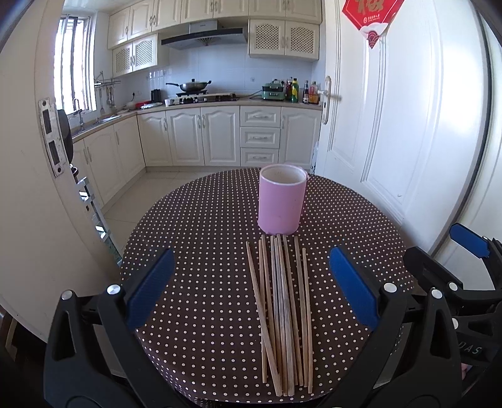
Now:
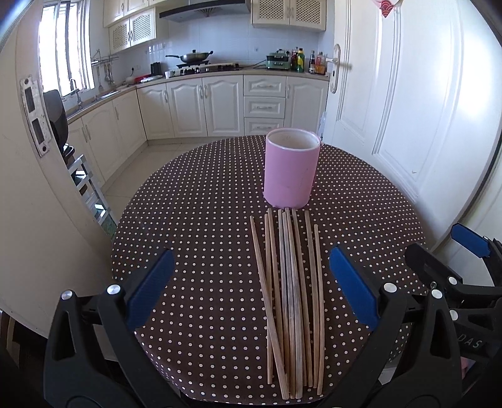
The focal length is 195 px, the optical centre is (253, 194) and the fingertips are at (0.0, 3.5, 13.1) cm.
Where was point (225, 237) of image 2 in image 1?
[224, 259]
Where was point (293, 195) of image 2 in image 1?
[283, 224]
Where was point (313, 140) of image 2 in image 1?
[301, 174]
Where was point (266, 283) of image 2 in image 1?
[260, 298]
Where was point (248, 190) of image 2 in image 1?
[244, 219]
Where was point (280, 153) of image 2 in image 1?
[271, 187]
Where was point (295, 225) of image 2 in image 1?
[285, 249]
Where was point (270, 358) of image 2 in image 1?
[264, 360]
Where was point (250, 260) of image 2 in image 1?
[246, 279]
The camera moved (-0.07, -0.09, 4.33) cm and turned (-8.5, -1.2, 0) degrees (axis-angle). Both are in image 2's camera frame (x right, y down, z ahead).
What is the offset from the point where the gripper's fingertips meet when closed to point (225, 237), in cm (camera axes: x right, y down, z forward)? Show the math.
In image 1: (224, 259)
Lens distortion: small
Without the rotation = (224, 259) rotated by (8.5, 1.2, 0) degrees = (229, 228)
Parallax in y = 228 - 237 = -9 px, too small to triangulate
Depth ≈ 26.6 cm
Right of the camera ≈ -3.9 cm
Down from the camera ≈ 6.0 cm
From the fingertips = (right, down, depth) - fingertips = (-3.9, 6.0, 26.6) - (0.0, 3.5, 13.1) = (-3.9, 2.5, 13.5) cm
Would closing now pinch that exact spot? no
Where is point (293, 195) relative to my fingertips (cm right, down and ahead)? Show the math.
In image 1: (283, 224)
Lens distortion: small
Without the rotation = (283, 224) rotated by (8.5, 1.2, 0) degrees = (287, 195)
Parallax in x = 287 - 293 = -6 px, too small to triangulate
Depth ≈ 29.1 cm
Right of the camera = (x - centre x) * depth / focal length = (293 - 253) * 29.1 / 195 = 6.0 cm
Down from the camera = (y - centre y) * depth / focal length = (195 - 194) * 29.1 / 195 = 0.1 cm
From the fingertips = (right, down, depth) - fingertips = (6.0, 0.1, 29.1) - (0.0, 3.5, 13.1) = (6.0, -3.4, 16.0) cm
Would closing now pinch that exact spot? no
